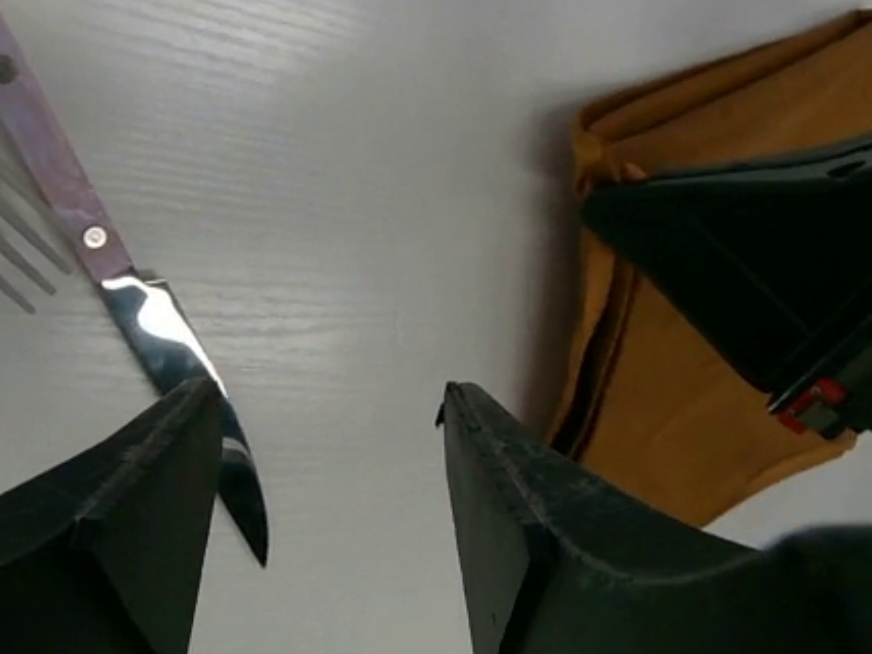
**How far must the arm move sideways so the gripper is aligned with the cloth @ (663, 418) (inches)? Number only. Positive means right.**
+5.7

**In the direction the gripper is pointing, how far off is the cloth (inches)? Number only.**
4.3

